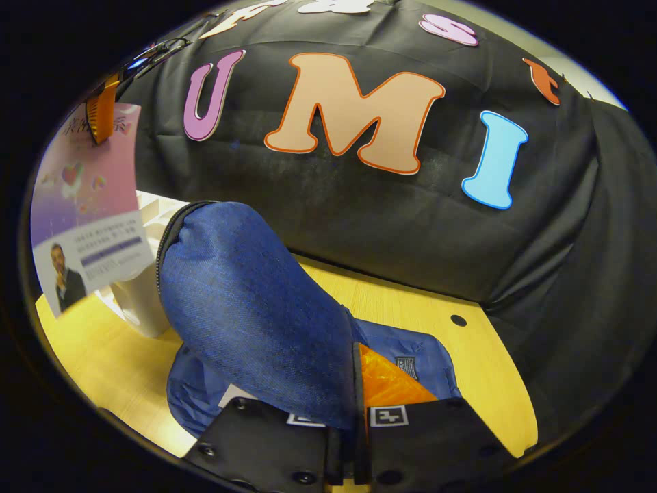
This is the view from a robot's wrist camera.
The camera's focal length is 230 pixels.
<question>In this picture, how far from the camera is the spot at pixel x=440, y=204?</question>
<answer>About 0.449 m.</answer>
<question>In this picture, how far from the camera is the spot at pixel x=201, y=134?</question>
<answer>About 0.424 m.</answer>
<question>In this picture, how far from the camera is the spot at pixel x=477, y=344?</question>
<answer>About 0.388 m.</answer>
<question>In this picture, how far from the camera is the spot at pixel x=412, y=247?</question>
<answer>About 0.499 m.</answer>
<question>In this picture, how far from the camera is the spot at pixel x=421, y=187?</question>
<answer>About 0.440 m.</answer>
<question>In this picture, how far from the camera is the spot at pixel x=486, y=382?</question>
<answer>About 0.273 m.</answer>
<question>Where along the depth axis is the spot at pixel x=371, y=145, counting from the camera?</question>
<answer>About 0.409 m.</answer>
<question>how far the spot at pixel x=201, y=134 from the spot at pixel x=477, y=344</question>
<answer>About 0.903 m.</answer>
